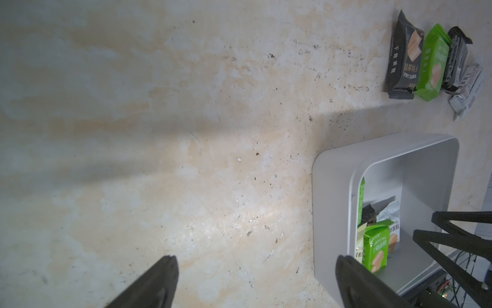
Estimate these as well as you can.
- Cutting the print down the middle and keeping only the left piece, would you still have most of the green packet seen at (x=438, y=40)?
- no
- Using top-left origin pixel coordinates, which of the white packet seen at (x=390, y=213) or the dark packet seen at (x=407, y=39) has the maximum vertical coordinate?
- the white packet
